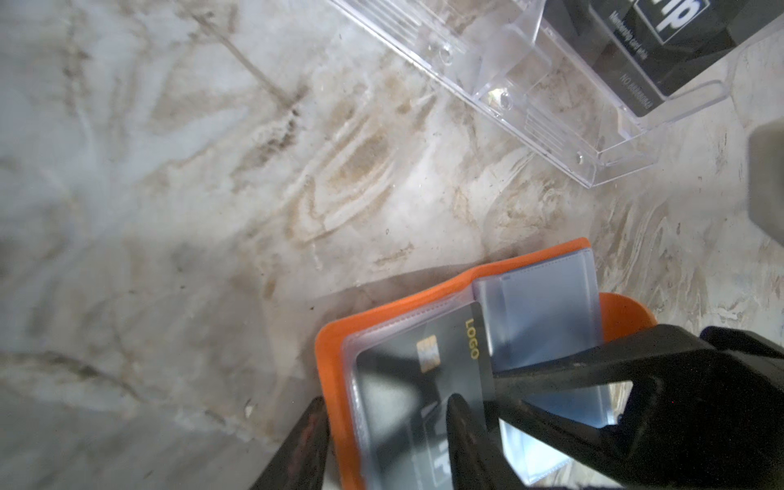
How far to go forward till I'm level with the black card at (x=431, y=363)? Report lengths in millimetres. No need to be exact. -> Estimated 10 mm.
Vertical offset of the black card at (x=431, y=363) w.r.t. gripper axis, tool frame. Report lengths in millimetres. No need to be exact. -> A correction of 13 mm up.
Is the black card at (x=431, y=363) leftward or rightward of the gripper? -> Right!
